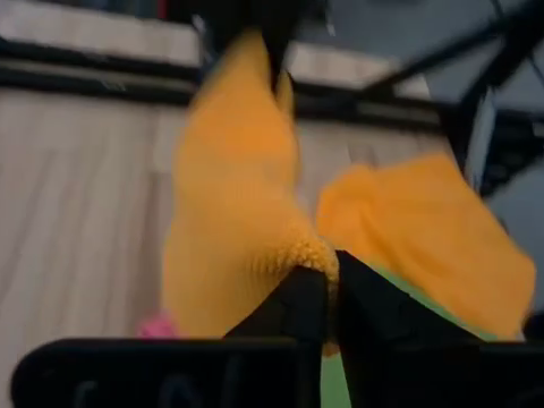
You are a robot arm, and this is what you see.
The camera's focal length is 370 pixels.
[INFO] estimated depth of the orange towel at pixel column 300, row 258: 9.5 cm
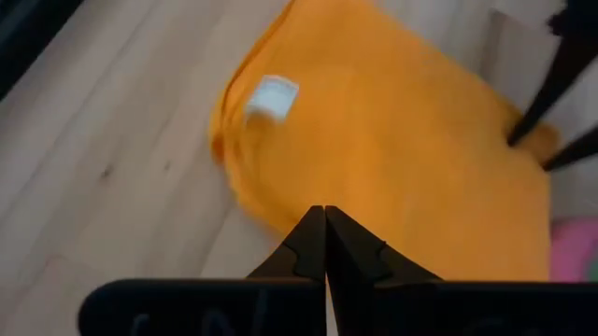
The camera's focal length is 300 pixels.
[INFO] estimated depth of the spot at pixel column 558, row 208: 20.1 cm
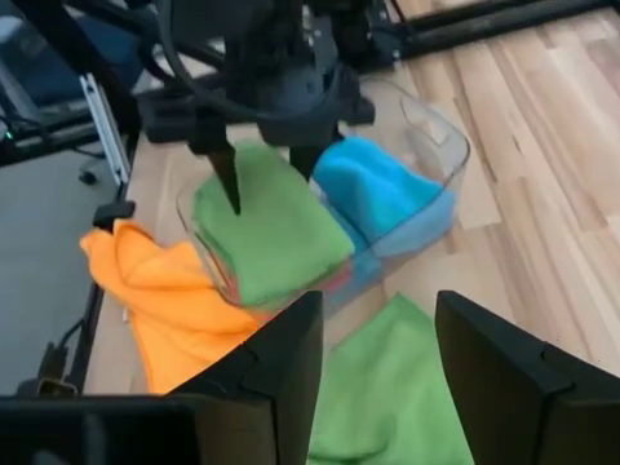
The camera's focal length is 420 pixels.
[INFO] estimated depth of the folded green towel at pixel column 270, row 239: 37.2 cm
